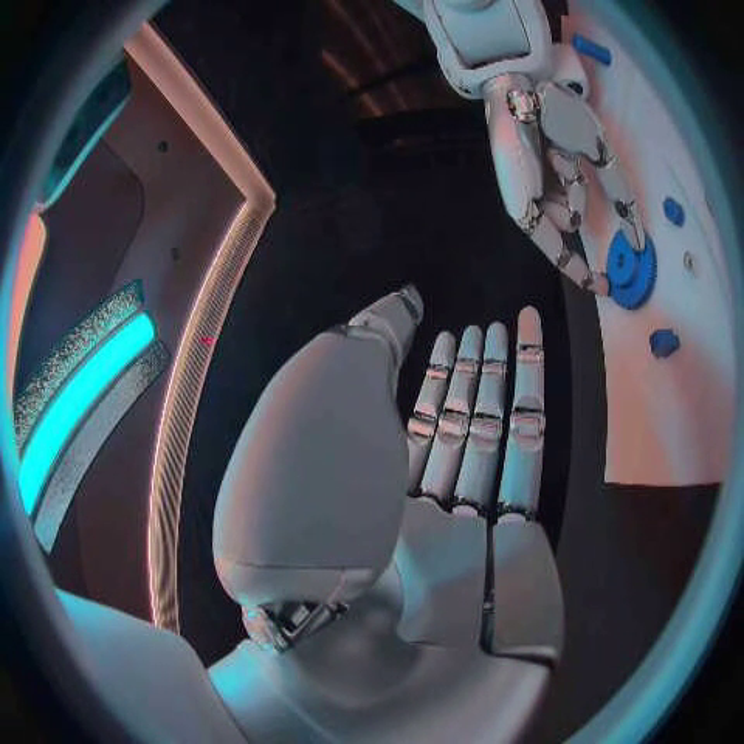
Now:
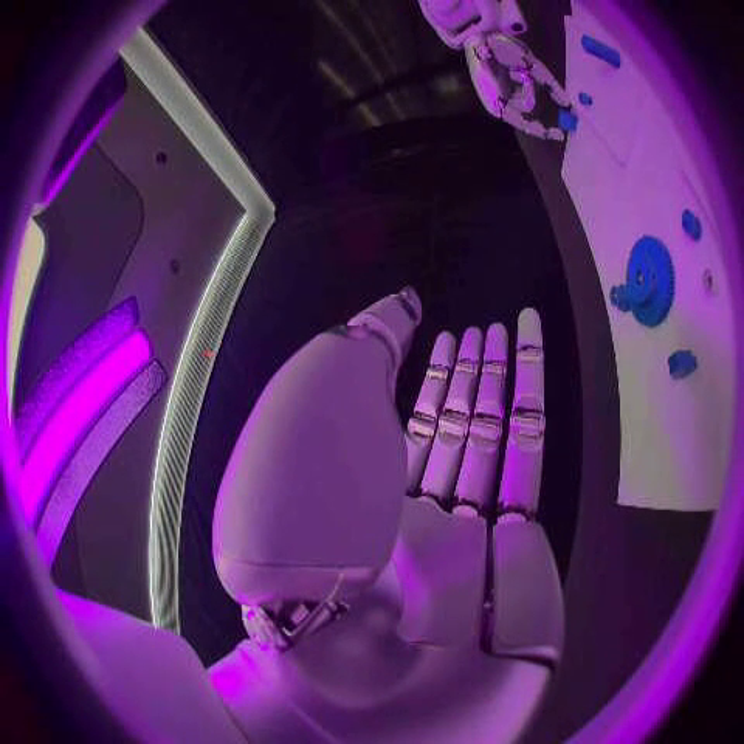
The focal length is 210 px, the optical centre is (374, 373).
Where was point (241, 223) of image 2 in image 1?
[241, 211]
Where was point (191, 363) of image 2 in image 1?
[191, 348]
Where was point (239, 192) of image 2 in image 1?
[239, 180]
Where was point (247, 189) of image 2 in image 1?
[247, 177]
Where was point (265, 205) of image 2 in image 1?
[266, 193]
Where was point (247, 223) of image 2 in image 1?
[247, 211]
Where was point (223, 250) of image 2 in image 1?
[224, 237]
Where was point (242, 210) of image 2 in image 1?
[242, 197]
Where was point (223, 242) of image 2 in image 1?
[224, 229]
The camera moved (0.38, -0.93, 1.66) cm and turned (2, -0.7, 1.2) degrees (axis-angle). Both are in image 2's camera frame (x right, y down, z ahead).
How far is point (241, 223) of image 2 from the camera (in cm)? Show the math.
In image 1: (241, 211)
Lens distortion: too large to triangulate
Depth by eye ≈ 134.3 cm
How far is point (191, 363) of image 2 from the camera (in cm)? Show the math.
In image 1: (191, 348)
Lens distortion: too large to triangulate
Depth by eye ≈ 104.8 cm
